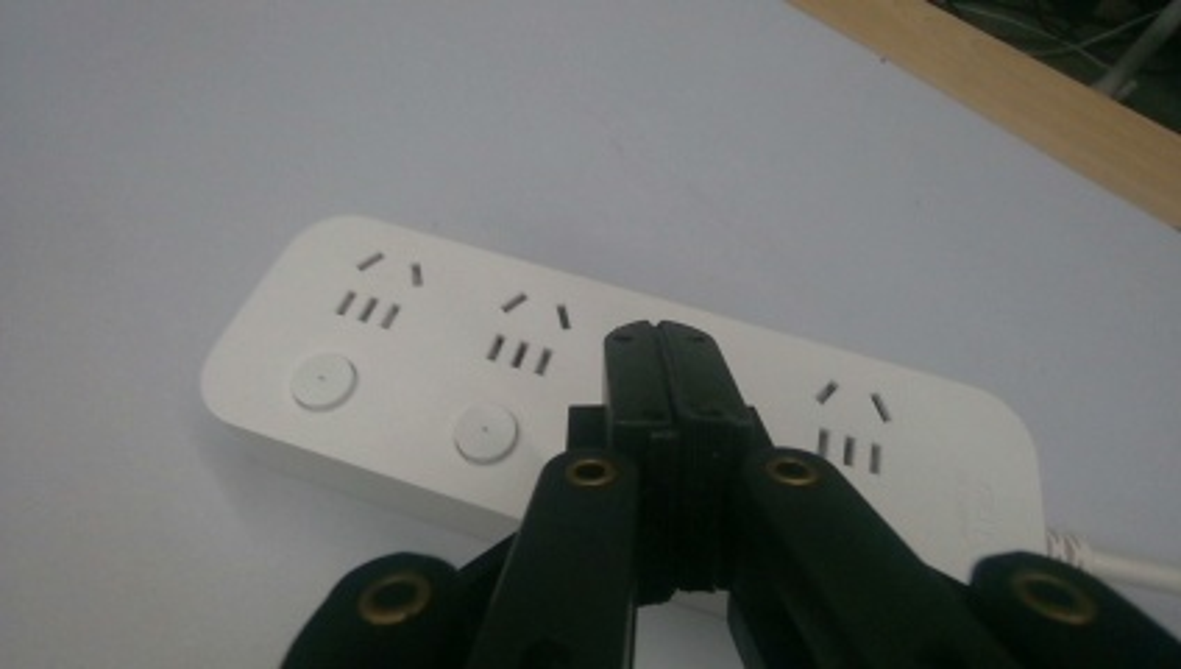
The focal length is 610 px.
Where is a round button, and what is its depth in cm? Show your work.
Pixel: (327, 374)
Edge pixels: (291, 383), (355, 383)
Size in pixels = 355 − 291 = 64 px
Physical size ≈ 1.5 cm
Distance from the camera = focal length × physical size / size in pixels = 610 × 1.5 / 64 = 14.3 cm
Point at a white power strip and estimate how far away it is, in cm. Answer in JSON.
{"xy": [408, 355], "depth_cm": 15.2}
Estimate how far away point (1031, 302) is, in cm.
21.2
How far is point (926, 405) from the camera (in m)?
0.153
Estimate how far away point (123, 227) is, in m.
0.207
